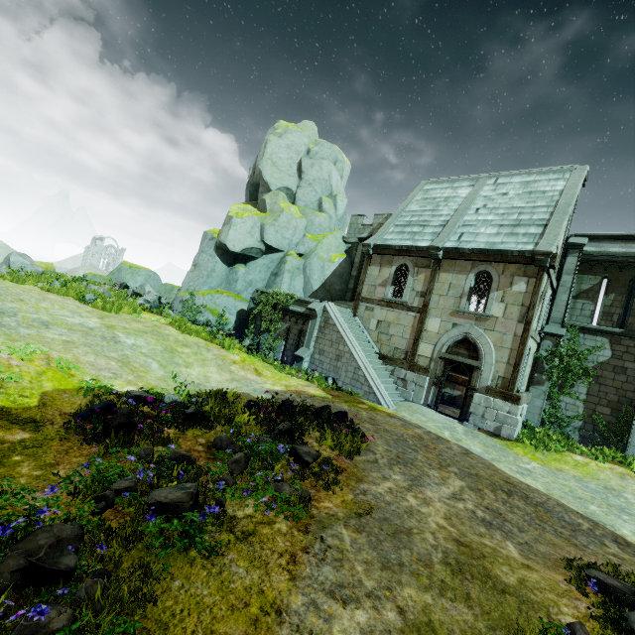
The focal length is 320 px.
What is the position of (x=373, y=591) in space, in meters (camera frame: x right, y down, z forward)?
(0.65, 3.16, 3.66)

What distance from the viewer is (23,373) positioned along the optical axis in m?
6.24

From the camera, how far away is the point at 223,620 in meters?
2.91

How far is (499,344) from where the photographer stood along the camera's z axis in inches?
522

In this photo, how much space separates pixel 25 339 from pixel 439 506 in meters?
10.2

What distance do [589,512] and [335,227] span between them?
22145 mm

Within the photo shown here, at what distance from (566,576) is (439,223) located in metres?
15.3

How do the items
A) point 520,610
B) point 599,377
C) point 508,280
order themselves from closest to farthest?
point 520,610
point 508,280
point 599,377

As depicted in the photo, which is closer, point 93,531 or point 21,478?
point 93,531

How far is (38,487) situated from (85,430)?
143 cm

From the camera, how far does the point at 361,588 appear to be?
366 centimetres

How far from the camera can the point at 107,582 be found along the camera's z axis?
9.59ft

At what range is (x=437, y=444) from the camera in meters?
9.88

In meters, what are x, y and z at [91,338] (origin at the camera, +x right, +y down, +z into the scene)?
(-6.82, 0.64, 9.59)

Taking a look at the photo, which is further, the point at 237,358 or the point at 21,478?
the point at 237,358

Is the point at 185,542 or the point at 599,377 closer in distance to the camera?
the point at 185,542

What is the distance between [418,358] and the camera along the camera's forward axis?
50.4 feet

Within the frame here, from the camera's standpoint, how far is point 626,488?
1016 cm

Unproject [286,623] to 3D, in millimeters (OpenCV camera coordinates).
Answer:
(-298, 2919, 3027)

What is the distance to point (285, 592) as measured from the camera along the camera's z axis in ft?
11.0

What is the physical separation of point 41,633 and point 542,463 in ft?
43.0

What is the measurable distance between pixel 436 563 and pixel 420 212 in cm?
1755

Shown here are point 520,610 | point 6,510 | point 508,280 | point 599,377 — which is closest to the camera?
point 6,510
